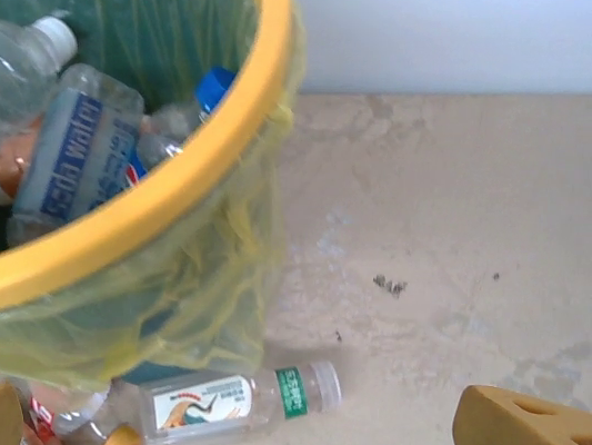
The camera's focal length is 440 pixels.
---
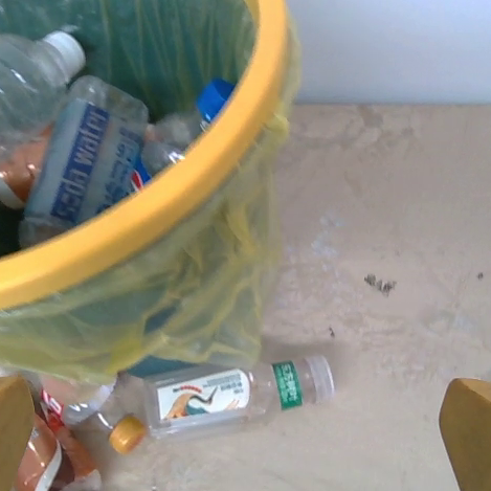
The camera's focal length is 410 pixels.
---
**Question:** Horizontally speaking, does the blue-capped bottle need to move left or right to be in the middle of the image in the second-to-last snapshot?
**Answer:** right

